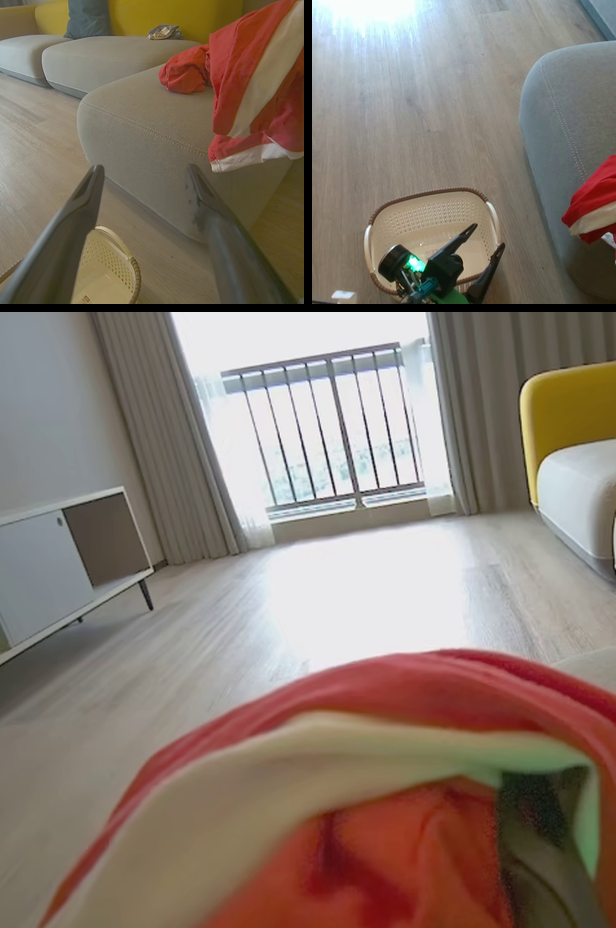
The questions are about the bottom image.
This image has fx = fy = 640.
A string stretched from pixel [92, 738] to pixel [296, 488] would measure 2.30 m.
Relative to the camera, pixel [296, 488] sits at a depth of 3.70 m.
Pixel [352, 312] sits 3.37 m from the camera.
Looking through the camera, pixel [92, 738] is about 1.67 m away.
Comparing pixel [385, 352] and pixel [566, 388], the more distant object is pixel [385, 352].
For pixel [543, 408] versus pixel [237, 499], closer to the camera is pixel [543, 408].
